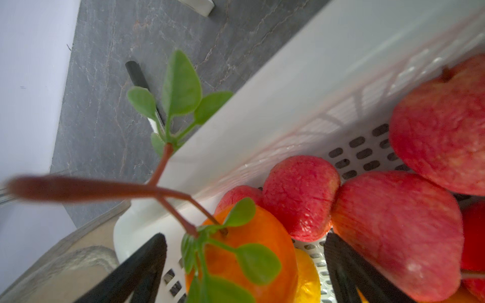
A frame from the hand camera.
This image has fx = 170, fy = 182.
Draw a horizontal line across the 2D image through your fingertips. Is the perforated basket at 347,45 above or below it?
The perforated basket at 347,45 appears above the fingertips in the 2D image.

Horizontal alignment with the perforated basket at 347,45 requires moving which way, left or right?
I'd say right.

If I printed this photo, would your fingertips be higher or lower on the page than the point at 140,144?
The fingertips are lower in the photo.

